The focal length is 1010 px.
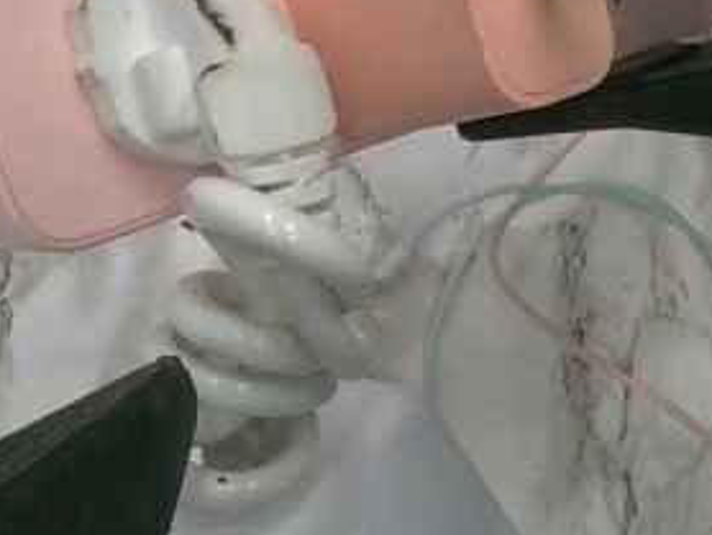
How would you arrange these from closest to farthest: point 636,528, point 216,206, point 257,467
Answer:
1. point 216,206
2. point 257,467
3. point 636,528

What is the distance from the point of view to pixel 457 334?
368mm

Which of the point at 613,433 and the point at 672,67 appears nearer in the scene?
the point at 672,67

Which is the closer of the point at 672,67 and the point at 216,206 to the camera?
the point at 216,206

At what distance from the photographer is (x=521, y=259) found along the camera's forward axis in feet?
1.227

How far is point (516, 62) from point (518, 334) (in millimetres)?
241

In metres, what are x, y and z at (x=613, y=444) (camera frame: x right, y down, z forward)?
(0.095, 0.066, 0.361)

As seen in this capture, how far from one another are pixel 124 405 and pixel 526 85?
2.65 inches

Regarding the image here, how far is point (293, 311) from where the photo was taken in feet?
0.477

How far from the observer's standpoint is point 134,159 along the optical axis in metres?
0.149

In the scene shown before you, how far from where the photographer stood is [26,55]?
141 millimetres

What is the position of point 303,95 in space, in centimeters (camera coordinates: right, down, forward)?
(-0.7, -2.3, 13.6)

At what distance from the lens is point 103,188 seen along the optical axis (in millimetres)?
147

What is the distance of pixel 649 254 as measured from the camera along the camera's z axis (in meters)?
0.376

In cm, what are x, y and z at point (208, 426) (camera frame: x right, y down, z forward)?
(-2.2, 2.5, 16.3)

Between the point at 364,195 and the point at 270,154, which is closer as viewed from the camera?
the point at 270,154

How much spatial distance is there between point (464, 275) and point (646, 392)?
81 millimetres

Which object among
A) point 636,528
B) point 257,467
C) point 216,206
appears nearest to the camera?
point 216,206

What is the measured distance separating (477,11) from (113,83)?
49 mm

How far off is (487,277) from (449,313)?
0.065 feet

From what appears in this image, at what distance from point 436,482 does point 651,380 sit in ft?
0.619

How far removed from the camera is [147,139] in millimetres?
141

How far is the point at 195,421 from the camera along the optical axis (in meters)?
0.162
